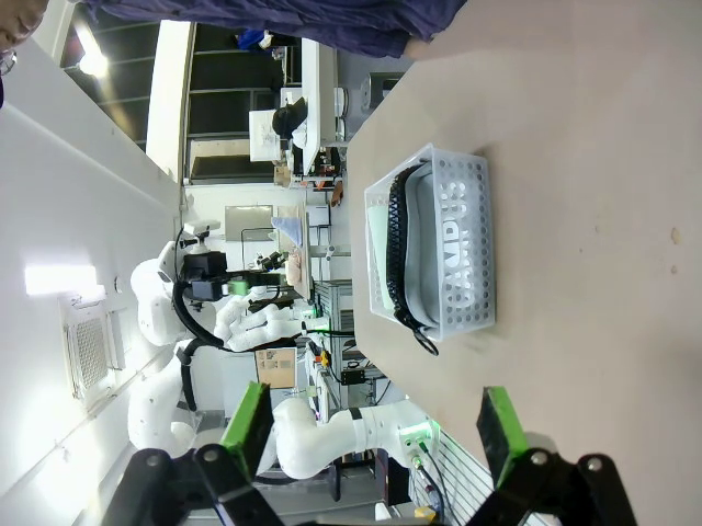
- pixel column 168, row 71 z distance from camera: 4.435 m
- real distance pixel column 619, row 235 to pixel column 563, row 103: 0.130 m
- proximity winner pixel column 519, row 156 vs pixel column 619, row 235: pixel column 619, row 235
- pixel column 159, row 493 camera distance: 0.094 m
- viewer distance to pixel column 20, row 160: 2.093 m
- closer to camera (pixel column 563, row 103 vs pixel column 176, row 141): pixel column 563, row 103
